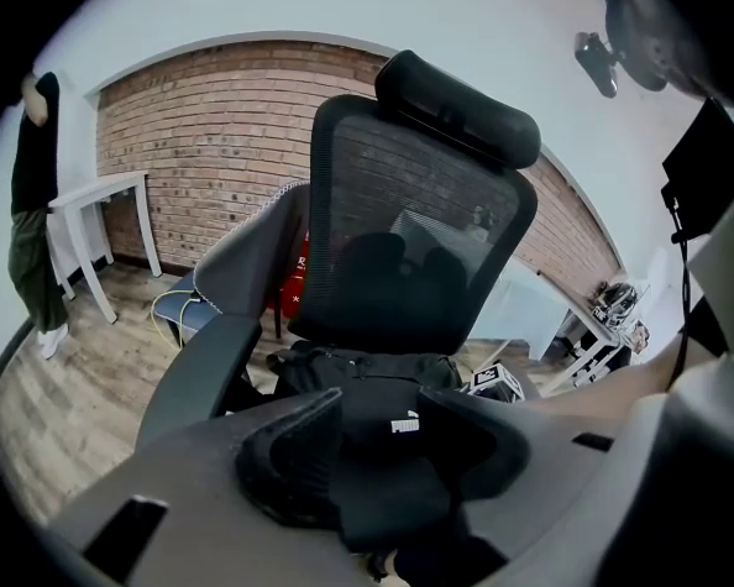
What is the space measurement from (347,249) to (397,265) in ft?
0.35

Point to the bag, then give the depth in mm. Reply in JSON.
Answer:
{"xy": [367, 375], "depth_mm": 380}

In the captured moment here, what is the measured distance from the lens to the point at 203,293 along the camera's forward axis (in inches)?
11.53

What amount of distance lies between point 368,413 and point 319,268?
11.83 inches

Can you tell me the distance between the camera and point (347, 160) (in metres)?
0.30

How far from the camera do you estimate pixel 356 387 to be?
35.2cm

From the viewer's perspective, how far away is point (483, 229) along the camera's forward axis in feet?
1.20

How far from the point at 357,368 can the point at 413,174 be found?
41.4 cm

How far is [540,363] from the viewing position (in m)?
1.38

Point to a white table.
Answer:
(106,190)

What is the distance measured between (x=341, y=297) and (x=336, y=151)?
0.29 metres

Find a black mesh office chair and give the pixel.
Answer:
(414, 232)

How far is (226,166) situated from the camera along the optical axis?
2.395 feet

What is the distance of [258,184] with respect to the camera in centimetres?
81.1

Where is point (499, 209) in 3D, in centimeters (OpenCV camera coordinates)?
(29.5, -19.2, 34.4)

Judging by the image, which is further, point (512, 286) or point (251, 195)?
point (251, 195)

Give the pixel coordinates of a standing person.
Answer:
(33, 232)

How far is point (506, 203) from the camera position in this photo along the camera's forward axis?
33.6cm

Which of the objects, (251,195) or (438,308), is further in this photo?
(251,195)

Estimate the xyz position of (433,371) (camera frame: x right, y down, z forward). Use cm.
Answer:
(16.4, 19.5, 42.6)

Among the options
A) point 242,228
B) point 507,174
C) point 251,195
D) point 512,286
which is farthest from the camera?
point 251,195
